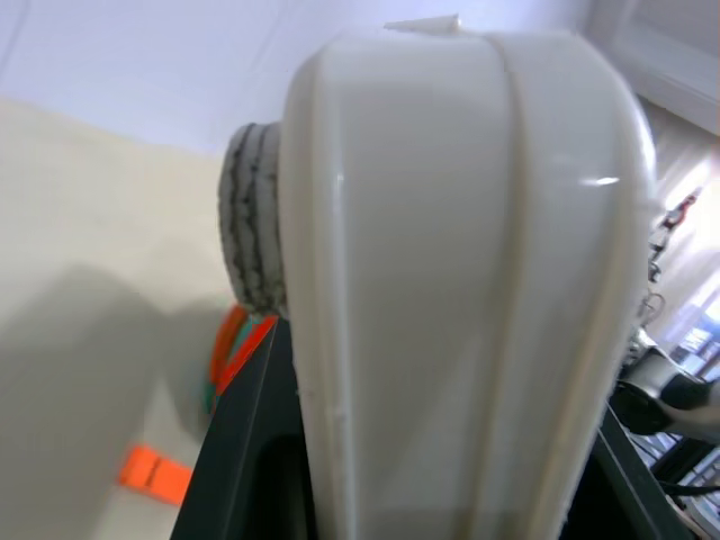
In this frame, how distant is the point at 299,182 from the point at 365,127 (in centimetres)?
1.1

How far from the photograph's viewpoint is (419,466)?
6.2 centimetres

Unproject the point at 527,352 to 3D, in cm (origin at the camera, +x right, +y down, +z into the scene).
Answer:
(2.4, 1.1, 6.2)

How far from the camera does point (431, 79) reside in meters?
0.060

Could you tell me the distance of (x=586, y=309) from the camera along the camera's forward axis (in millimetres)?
61

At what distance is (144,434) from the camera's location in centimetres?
23.6

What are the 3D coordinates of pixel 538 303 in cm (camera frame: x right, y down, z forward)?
(2.5, 0.4, 6.1)

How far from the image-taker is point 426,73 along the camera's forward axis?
6.1 cm

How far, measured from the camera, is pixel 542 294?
61 millimetres

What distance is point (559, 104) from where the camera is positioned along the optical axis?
5.8cm

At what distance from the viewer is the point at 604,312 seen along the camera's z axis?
0.060 m

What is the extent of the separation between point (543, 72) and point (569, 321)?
0.112ft

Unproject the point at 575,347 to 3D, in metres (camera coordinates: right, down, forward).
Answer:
(0.030, 0.011, 0.062)

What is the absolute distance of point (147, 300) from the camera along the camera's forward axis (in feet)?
1.066
